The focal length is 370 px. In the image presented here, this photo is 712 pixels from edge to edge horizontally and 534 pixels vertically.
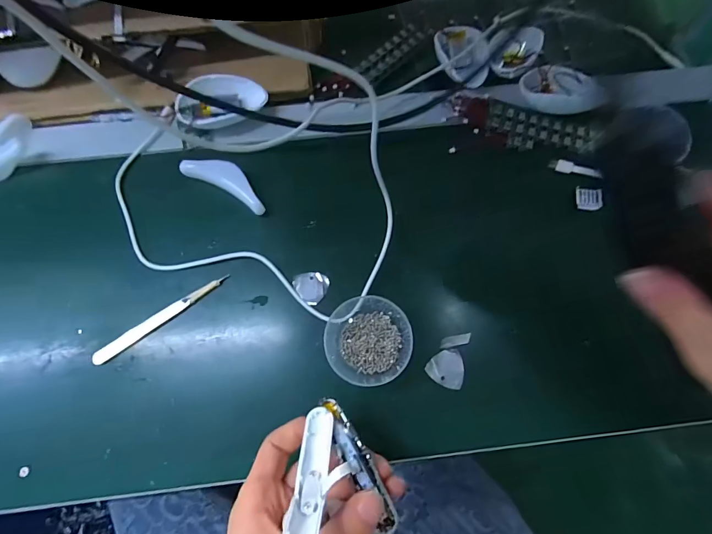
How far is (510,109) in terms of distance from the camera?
36.9cm

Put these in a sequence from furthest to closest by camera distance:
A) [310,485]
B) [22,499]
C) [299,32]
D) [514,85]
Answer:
[299,32], [514,85], [22,499], [310,485]

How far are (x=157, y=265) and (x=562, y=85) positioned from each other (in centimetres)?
41.7

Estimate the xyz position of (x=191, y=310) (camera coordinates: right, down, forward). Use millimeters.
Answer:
(-144, 38, 327)

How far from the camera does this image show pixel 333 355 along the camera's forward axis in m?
0.306

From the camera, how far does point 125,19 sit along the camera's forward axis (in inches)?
13.23

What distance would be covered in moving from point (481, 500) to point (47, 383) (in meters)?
0.441

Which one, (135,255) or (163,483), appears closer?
(163,483)

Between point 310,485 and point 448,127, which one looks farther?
point 448,127

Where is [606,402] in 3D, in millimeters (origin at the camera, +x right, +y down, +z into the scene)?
(200, 108, 300)

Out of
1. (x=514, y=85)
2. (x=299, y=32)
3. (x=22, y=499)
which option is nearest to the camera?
(x=22, y=499)

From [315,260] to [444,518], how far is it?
0.311m

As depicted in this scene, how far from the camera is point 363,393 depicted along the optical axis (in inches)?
12.15

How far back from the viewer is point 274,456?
0.247m

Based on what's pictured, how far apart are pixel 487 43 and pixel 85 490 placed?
53.6cm

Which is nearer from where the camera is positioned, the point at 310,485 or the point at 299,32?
the point at 310,485

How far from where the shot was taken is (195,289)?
13.11 inches

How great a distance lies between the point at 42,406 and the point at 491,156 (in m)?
0.454

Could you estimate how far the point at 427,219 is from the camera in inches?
15.33

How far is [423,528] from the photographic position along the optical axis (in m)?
0.408

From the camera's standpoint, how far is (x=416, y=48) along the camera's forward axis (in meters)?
0.406

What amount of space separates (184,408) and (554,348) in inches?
12.64

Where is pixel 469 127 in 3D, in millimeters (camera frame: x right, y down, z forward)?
(113, -139, 374)
